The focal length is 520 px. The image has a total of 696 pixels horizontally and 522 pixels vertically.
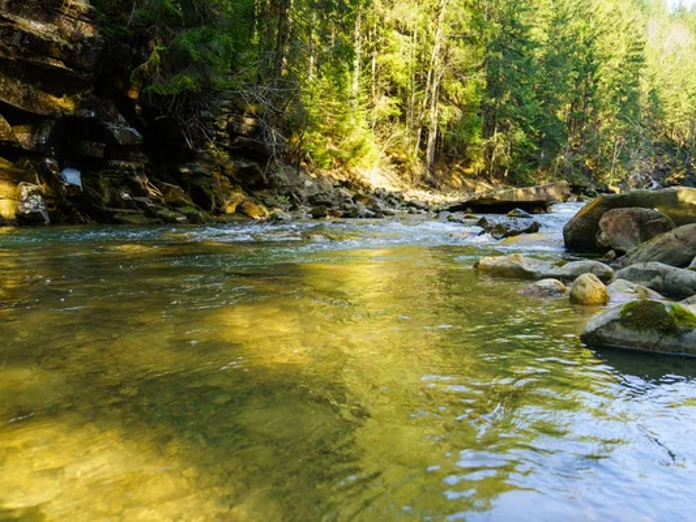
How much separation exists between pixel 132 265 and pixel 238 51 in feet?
39.8

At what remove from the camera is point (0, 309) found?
13.8 feet

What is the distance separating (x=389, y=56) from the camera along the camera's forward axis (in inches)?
1200

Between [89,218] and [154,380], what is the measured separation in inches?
480

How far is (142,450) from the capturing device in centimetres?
199

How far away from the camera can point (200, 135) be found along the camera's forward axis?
17.0 metres

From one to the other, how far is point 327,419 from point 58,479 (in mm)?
1049

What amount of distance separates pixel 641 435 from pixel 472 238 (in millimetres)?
9379

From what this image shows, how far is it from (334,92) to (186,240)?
15559 mm

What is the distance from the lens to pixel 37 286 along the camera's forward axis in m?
5.29

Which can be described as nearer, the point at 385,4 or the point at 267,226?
the point at 267,226

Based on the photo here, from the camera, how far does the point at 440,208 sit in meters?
21.7

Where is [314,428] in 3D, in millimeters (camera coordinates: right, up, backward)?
(-145, -712, -2218)

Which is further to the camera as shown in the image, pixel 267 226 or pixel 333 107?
pixel 333 107

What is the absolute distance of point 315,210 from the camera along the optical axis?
1693cm

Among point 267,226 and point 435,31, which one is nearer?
point 267,226

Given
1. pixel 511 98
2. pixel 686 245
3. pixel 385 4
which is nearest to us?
pixel 686 245

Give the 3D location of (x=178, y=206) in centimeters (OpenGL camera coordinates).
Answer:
(-492, 157, -1505)

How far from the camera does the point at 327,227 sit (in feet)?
43.8

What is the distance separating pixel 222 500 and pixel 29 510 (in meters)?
0.59

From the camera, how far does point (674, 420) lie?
2370mm

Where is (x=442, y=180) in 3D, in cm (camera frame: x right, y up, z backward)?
(636, 544, -3561)

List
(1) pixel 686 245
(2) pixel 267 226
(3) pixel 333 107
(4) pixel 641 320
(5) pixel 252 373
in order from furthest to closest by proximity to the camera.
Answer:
1. (3) pixel 333 107
2. (2) pixel 267 226
3. (1) pixel 686 245
4. (4) pixel 641 320
5. (5) pixel 252 373
